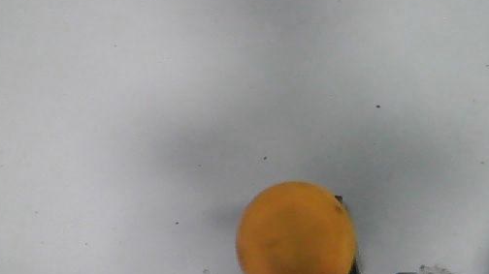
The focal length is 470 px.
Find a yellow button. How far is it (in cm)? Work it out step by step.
Location: (297, 237)
Edges: (237, 243), (355, 243)
Size in pixels = 355 − 237 = 118 px
Physical size ≈ 3.9 cm
Distance from the camera = focal length × physical size / size in pixels = 470 × 3.9 / 118 = 15.5 cm
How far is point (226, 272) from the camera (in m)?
0.232
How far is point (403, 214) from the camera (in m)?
0.221
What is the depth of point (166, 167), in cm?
24.4
